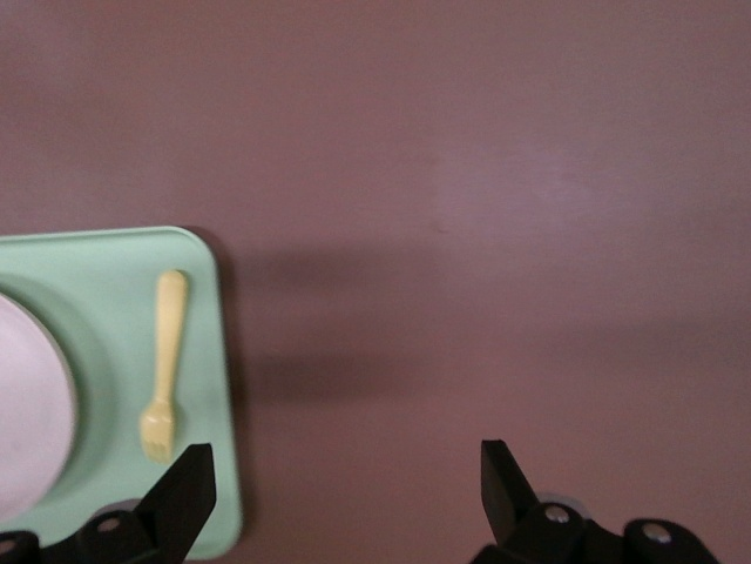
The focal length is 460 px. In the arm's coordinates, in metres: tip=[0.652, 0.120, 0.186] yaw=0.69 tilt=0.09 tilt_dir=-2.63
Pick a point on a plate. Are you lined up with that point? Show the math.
Plate: pixel (38, 390)
Going straight down, the gripper lands at: (384, 338)
Error right in the image ≈ -0.284 m
Error up in the image ≈ -0.046 m
Image right, in the arm's axes = (cos(yaw), sin(yaw)) = (cos(0.69), sin(0.69)) = (0.771, 0.637)
Image up, in the arm's axes = (-sin(yaw), cos(yaw)) = (-0.637, 0.771)
Move = error right × image right + error up × image up = -0.284 × (0.771, 0.637) + (-0.046) × (-0.637, 0.771) = (-0.190, -0.216) m
New position = tip + move = (0.652, 0.120) + (-0.190, -0.216) = (0.462, -0.096) m
Distance to move = √((-0.190)² + (-0.216)²) = 0.288 m
Lined up (within 0.02 m)? 0.288 ≥ 0.02, so no
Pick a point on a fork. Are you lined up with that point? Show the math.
Fork: pixel (157, 417)
Going straight down, the gripper lands at: (384, 338)
Error right in the image ≈ -0.180 m
Error up in the image ≈ -0.064 m
Image right, in the arm's axes = (cos(yaw), sin(yaw)) = (cos(0.69), sin(0.69)) = (0.771, 0.637)
Image up, in the arm's axes = (-sin(yaw), cos(yaw)) = (-0.637, 0.771)
Move = error right × image right + error up × image up = -0.180 × (0.771, 0.637) + (-0.064) × (-0.637, 0.771) = (-0.098, -0.164) m
New position = tip + move = (0.652, 0.120) + (-0.098, -0.164) = (0.554, -0.044) m
Distance to move = √((-0.098)² + (-0.164)²) = 0.191 m
Lined up (within 0.02 m)? 0.191 ≥ 0.02, so no
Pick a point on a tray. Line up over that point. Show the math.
Tray: pixel (87, 282)
Going straight down, the gripper lands at: (384, 338)
Error right in the image ≈ -0.234 m
Error up in the image ≈ 0.044 m
Image right, in the arm's axes = (cos(yaw), sin(yaw)) = (cos(0.69), sin(0.69)) = (0.771, 0.637)
Image up, in the arm's axes = (-sin(yaw), cos(yaw)) = (-0.637, 0.771)
Move = error right × image right + error up × image up = -0.234 × (0.771, 0.637) + 0.044 × (-0.637, 0.771) = (-0.208, -0.115) m
New position = tip + move = (0.652, 0.120) + (-0.208, -0.115) = (0.444, 0.005) m
Distance to move = √((-0.208)² + (-0.115)²) = 0.238 m
Lined up before moving (within 0.02 m)? 0.238 ≥ 0.02, so no
